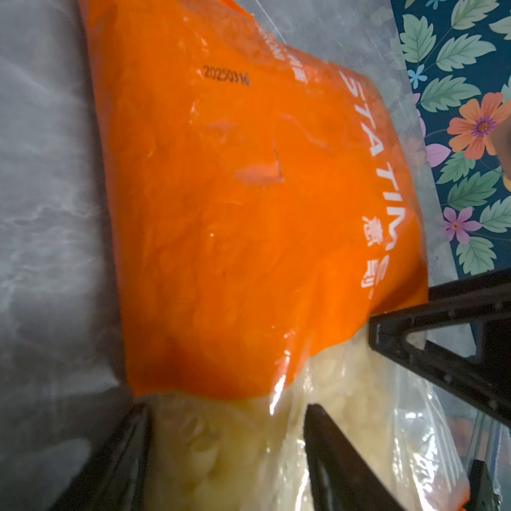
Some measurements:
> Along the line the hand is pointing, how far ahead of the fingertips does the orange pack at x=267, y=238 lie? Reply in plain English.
Along where the gripper points, the separation between its tips and the orange pack at x=267, y=238 is 2.4 cm.
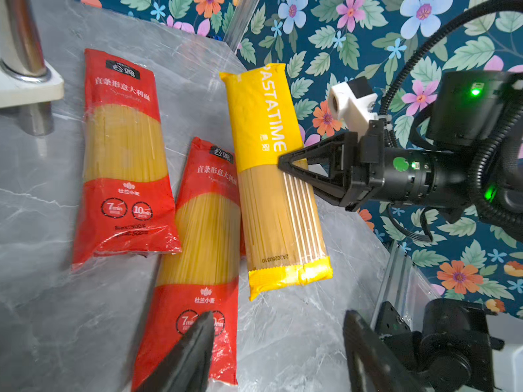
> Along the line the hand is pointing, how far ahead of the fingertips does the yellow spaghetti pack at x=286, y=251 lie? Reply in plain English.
Along where the gripper points, the separation between its tips and the yellow spaghetti pack at x=286, y=251 is 11.4 cm.
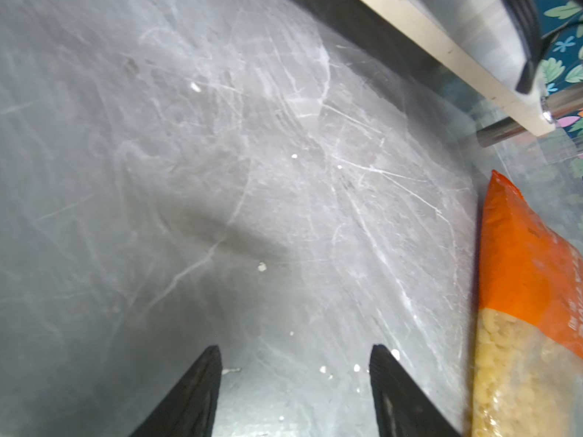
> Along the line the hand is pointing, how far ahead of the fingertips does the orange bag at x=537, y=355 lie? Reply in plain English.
Along where the gripper points, the separation between its tips and the orange bag at x=537, y=355 is 8.6 cm.
